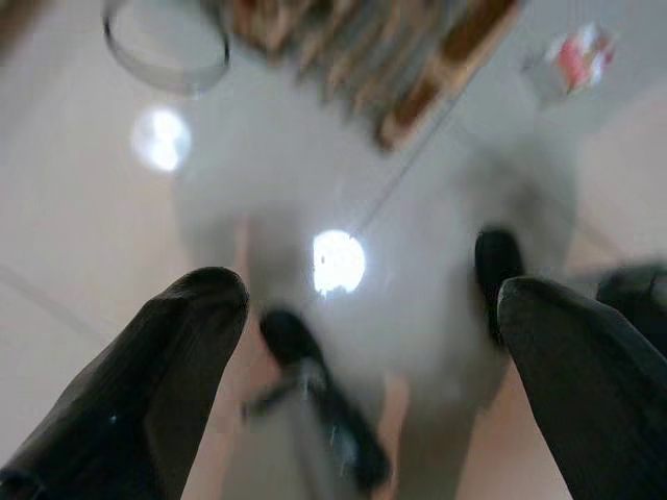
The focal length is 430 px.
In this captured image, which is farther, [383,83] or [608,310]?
[383,83]

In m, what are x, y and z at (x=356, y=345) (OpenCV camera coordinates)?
(0.034, 0.144, 0.660)

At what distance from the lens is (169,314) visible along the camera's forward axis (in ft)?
0.237

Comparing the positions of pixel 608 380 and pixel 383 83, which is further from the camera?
pixel 383 83

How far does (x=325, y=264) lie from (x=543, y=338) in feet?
1.874

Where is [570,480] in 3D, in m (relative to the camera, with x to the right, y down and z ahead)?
(0.043, 0.041, 0.076)

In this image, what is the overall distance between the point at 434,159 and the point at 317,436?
498 mm

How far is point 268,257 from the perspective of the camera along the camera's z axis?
0.645m

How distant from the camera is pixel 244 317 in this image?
0.107 meters

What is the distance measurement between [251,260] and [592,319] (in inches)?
23.44

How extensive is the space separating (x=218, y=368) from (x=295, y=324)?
0.547 metres

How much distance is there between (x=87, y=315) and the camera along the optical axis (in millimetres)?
624

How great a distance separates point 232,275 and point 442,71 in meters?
0.325

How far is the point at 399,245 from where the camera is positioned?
661mm

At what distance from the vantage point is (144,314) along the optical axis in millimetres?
73

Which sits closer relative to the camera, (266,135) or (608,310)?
(608,310)

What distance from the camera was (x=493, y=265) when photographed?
0.643 m

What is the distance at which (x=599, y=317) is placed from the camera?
73 mm

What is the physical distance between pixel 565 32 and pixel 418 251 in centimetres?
40.7

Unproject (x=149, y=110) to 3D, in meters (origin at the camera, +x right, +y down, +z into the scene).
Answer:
(-0.279, -0.216, 0.626)

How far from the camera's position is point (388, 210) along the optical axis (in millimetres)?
651
